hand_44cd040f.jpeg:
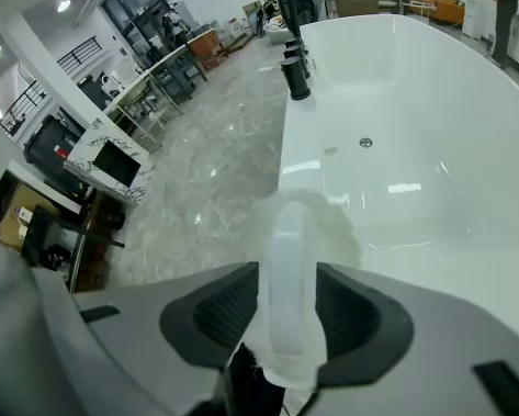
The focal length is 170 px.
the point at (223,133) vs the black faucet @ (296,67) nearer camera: The black faucet @ (296,67)
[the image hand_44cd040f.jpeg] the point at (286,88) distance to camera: 1343 mm
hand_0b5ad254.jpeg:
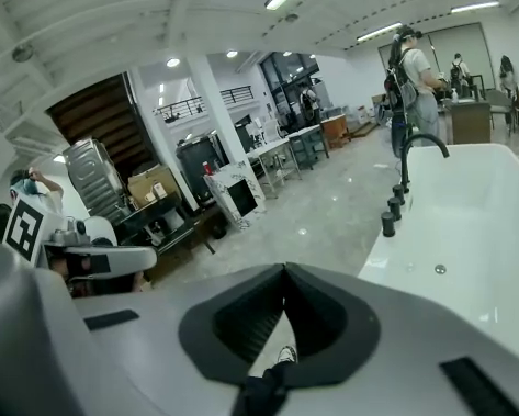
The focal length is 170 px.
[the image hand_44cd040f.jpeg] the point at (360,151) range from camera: 667 mm
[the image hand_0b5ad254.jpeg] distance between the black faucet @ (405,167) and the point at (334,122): 3618 mm
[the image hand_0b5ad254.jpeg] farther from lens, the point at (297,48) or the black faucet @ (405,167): The point at (297,48)
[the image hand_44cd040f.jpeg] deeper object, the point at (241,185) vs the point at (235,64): The point at (235,64)
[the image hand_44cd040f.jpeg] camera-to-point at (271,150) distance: 1078 mm
